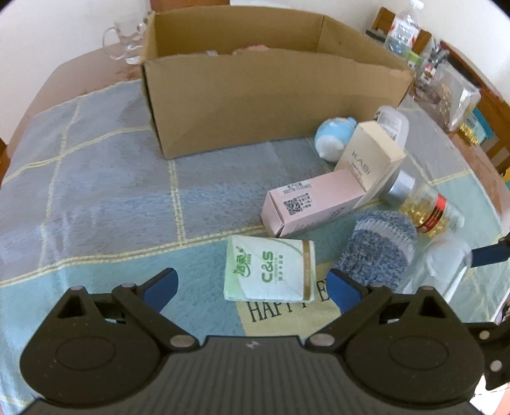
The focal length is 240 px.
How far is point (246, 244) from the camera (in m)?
0.164
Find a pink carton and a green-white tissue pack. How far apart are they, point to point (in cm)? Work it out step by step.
Pink carton: pixel (310, 206), depth ~ 16.2 cm
Green-white tissue pack: pixel (269, 273), depth ~ 15.4 cm
Gap across the image ~ 5.3 cm
Depth gap = 16.2 - 15.4 = 0.8 cm
Distance = sqrt(gap across the image**2 + depth gap**2) = sqrt(5.3**2 + 0.8**2) = 5.4 cm
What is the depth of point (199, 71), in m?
0.143
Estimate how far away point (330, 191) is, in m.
0.170
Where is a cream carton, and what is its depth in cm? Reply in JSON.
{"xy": [370, 159], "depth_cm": 16.1}
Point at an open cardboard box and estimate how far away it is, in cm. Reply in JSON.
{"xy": [273, 86], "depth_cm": 17.3}
